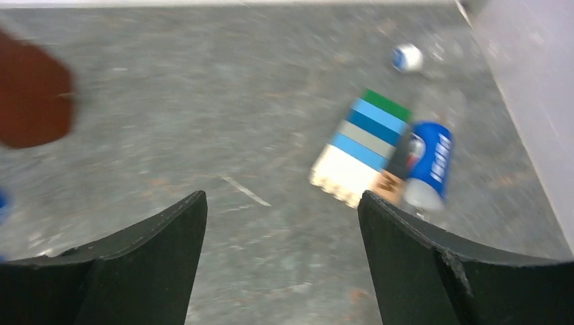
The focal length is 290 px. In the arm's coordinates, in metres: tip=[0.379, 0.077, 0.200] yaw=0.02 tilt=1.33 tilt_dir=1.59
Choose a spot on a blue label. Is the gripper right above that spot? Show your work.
Blue label: at (431, 137)
Spot straight below the gripper: (278, 252)
Gap right in the image ≈ 0.163 m
Gap up in the image ≈ 0.113 m
Image right, in the arm's axes = (cos(yaw), sin(yaw)) = (cos(0.02), sin(0.02)) = (1.000, 0.020)
Image up, in the arm's axes = (-sin(yaw), cos(yaw)) = (-0.020, 1.000)
Move = gap right × image right + gap up × image up = 0.163 × (1.000, 0.020) + 0.113 × (-0.020, 1.000) = (0.161, 0.116) m
Goal = tip + move = (0.379, 0.077) + (0.161, 0.116) = (0.540, 0.193) m
Distance to move = √(0.161² + 0.116²) = 0.198 m
Lined up (within 0.02 m)? 0.198 ≥ 0.02, so no
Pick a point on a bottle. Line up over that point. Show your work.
Bottle: at (443, 55)
Spot straight below the gripper: (278, 252)
Gap right in the image ≈ 0.248 m
Gap up in the image ≈ 0.291 m
Image right, in the arm's axes = (cos(yaw), sin(yaw)) = (cos(0.02), sin(0.02)) = (1.000, 0.020)
Image up, in the arm's axes = (-sin(yaw), cos(yaw)) = (-0.020, 1.000)
Move = gap right × image right + gap up × image up = 0.248 × (1.000, 0.020) + 0.291 × (-0.020, 1.000) = (0.242, 0.296) m
Goal = tip + move = (0.379, 0.077) + (0.242, 0.296) = (0.621, 0.373) m
Distance to move = √(0.242² + 0.296²) = 0.382 m
Lined up already (within 0.02 m)? 0.382 ≥ 0.02, so no
